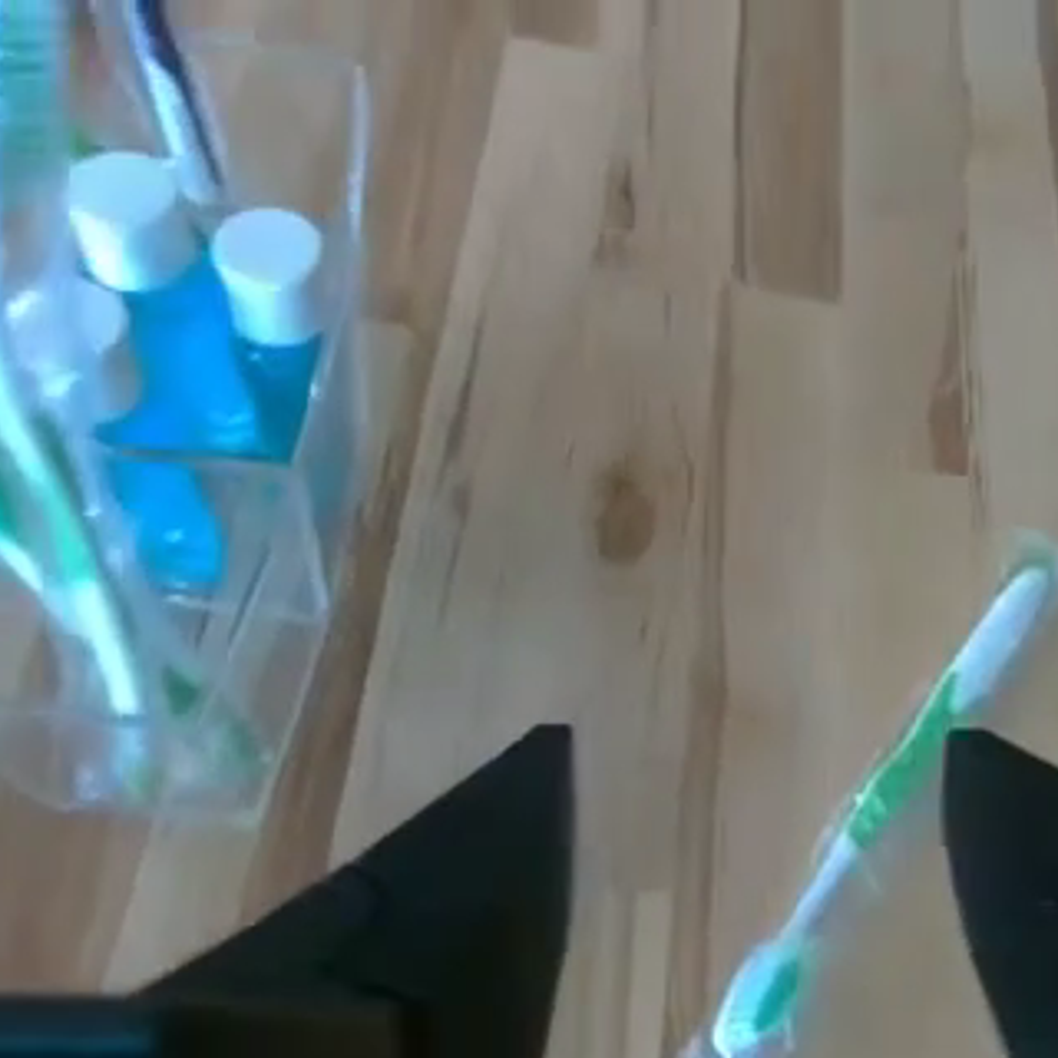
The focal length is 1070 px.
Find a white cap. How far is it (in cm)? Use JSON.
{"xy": [266, 246], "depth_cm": 22.4}
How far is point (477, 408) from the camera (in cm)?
32.9
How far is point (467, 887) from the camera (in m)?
0.070
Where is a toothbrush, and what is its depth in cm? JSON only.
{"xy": [765, 993], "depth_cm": 26.4}
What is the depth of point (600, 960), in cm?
26.6
